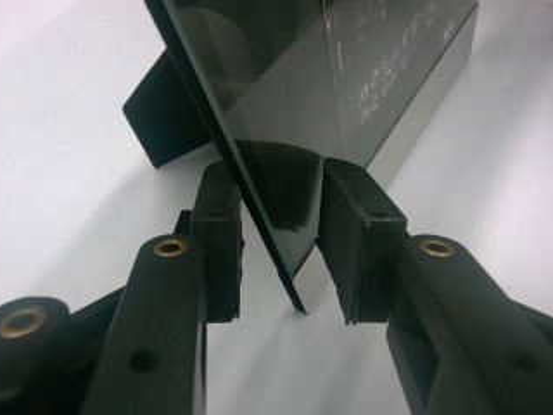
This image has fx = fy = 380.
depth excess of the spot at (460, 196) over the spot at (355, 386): 3.4 cm
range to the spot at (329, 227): 9.9 cm
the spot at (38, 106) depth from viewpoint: 19.8 cm
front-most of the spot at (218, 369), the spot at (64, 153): the spot at (218, 369)
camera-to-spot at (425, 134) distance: 17.6 cm
